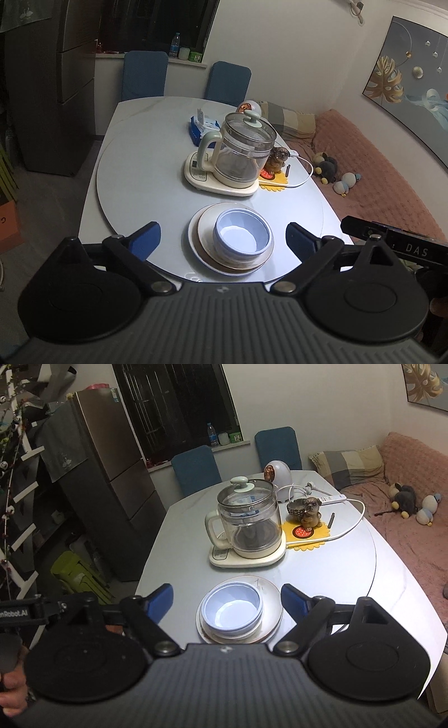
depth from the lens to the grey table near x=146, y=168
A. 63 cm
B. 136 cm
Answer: A
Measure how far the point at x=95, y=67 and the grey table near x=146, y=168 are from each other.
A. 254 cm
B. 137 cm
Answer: B
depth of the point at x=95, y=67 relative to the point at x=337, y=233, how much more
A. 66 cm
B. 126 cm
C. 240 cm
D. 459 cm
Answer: A
